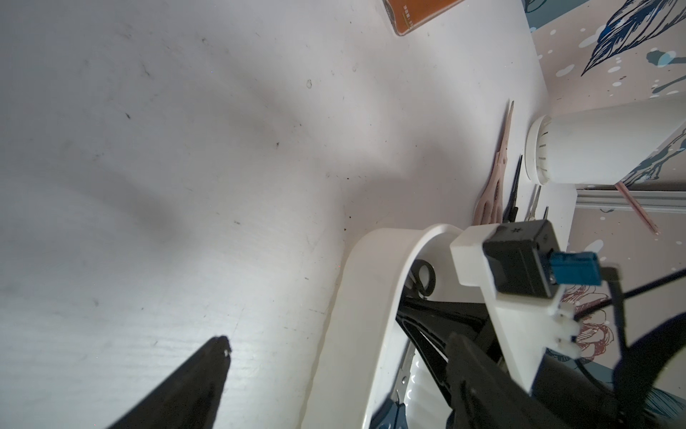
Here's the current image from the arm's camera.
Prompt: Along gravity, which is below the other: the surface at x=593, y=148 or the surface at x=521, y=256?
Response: the surface at x=593, y=148

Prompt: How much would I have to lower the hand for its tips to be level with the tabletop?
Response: 3.1 inches

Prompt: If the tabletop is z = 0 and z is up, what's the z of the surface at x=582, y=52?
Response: 1.7 inches

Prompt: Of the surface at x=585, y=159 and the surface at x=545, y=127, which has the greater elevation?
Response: the surface at x=585, y=159

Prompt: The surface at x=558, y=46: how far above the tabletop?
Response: 0.6 inches

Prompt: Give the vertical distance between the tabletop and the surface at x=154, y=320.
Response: 0.0 inches

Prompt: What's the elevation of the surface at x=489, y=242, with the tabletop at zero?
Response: 3.8 inches

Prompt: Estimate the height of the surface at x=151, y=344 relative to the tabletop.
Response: 0.0 inches

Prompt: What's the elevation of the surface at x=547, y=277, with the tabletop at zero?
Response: 4.7 inches

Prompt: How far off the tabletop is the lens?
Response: 6.0 inches

